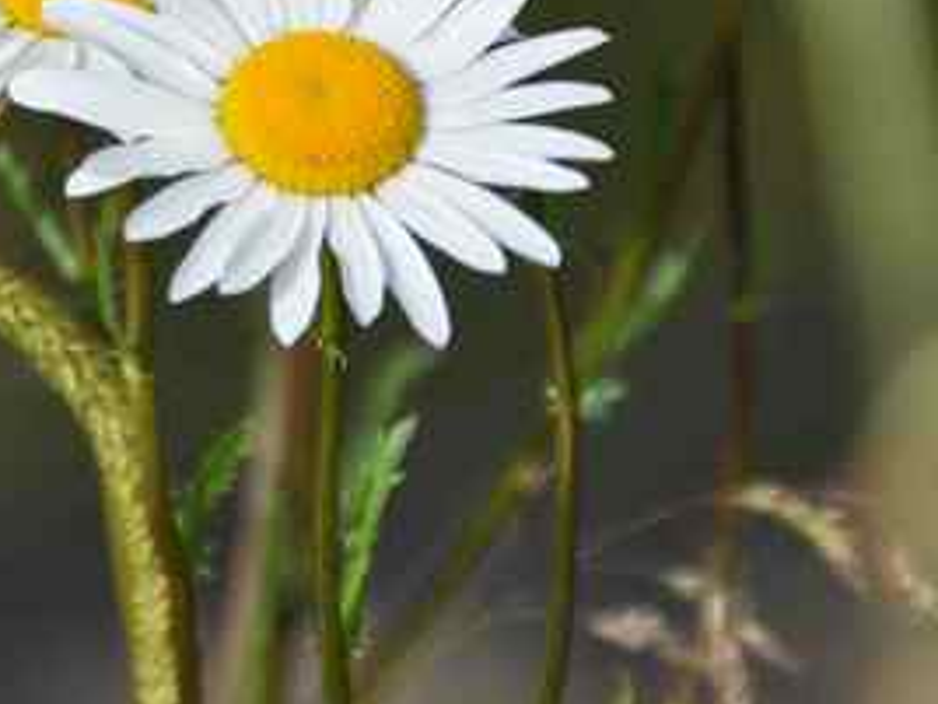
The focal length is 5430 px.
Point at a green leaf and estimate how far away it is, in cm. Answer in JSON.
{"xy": [369, 513], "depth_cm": 42.1}
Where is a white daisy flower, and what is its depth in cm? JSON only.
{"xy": [323, 113], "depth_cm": 41.3}
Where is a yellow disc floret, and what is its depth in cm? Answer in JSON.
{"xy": [320, 113], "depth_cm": 41.3}
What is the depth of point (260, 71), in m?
0.413
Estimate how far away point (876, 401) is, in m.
0.695
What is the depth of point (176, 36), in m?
0.412
